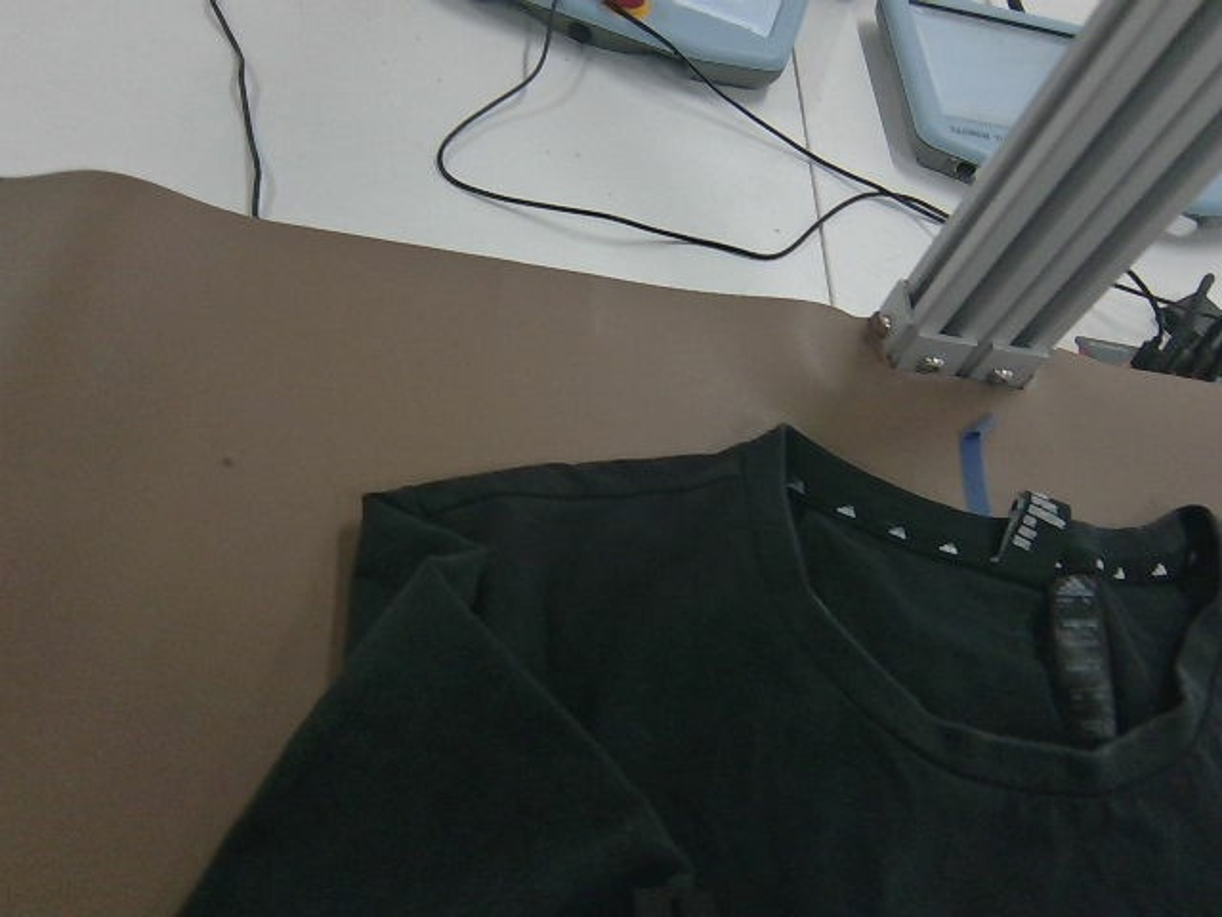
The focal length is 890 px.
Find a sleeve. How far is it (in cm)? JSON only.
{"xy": [440, 791], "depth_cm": 22.4}
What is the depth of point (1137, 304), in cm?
60.7
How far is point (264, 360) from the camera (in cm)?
32.0
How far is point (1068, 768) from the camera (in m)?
0.283
